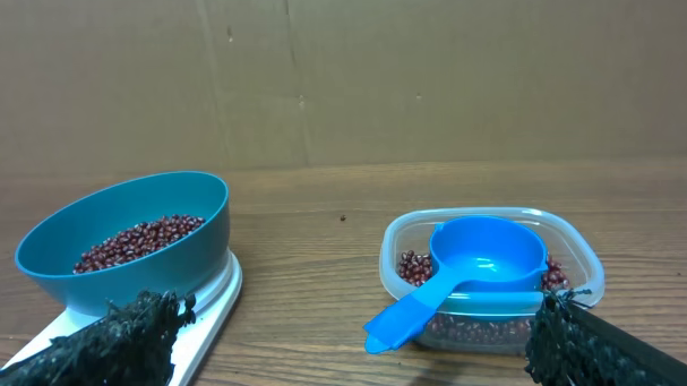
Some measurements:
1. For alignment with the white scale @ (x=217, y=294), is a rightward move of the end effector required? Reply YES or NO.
NO
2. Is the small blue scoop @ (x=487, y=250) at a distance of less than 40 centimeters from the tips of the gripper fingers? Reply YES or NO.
YES
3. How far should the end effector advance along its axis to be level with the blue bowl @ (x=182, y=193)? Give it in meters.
0.279 meters
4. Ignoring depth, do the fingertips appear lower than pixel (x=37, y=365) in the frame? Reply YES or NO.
NO
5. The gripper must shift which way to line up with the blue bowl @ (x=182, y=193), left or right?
left
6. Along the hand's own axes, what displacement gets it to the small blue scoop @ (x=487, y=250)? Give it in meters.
right by 0.112 meters / down by 0.120 meters / forward by 0.199 meters
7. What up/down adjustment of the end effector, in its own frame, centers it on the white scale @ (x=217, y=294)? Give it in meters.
down by 0.164 meters
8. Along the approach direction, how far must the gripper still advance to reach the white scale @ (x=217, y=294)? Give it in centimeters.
18.9 centimeters
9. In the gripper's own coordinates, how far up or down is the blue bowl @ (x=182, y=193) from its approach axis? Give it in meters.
down by 0.104 meters
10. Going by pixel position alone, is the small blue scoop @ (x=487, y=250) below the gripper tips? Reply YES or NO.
NO
